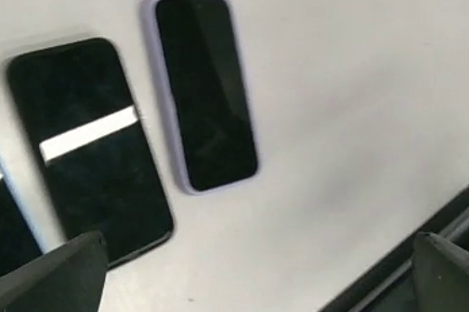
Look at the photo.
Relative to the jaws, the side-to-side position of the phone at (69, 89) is 12.4 cm to the left.
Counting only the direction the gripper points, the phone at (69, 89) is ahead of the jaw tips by 18.0 cm.
